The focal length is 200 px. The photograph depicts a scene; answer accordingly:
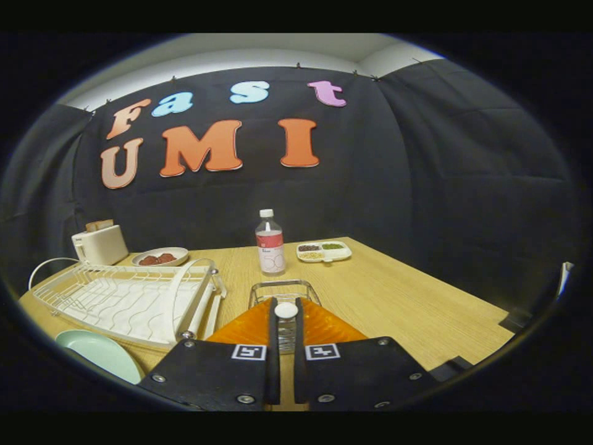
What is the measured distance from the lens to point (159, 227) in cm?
68.5

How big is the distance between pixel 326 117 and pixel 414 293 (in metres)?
0.799

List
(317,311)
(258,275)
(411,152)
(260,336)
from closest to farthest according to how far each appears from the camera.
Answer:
(260,336) → (317,311) → (258,275) → (411,152)

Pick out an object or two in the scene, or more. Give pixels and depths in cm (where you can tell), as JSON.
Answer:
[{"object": "spoon", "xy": [286, 311]}, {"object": "bottle", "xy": [270, 241], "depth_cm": 42.8}, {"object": "shallow dish", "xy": [160, 256], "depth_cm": 56.6}, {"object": "cream toaster", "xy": [99, 245]}, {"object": "wooden table", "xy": [404, 302], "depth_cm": 27.2}, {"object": "pale green plate", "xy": [99, 352]}]

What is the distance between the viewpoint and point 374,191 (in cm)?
80.0

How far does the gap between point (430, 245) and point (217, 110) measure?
1130 millimetres

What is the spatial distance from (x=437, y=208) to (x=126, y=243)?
1.374 metres

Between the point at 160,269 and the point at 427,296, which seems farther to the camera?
the point at 160,269

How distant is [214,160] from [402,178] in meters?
0.803

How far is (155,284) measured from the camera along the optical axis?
1.197ft

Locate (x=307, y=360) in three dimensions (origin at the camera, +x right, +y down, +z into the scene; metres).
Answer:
(0.006, 0.061, 0.061)

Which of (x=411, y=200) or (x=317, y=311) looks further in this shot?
(x=411, y=200)

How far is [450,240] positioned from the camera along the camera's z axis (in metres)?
0.672

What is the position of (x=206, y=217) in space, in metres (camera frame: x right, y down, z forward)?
(-0.340, -0.023, 0.711)

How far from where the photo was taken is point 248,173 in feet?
2.361

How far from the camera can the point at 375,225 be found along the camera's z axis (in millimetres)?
812

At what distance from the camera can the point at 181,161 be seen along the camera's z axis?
676 mm

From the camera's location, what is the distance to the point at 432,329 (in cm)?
18.4
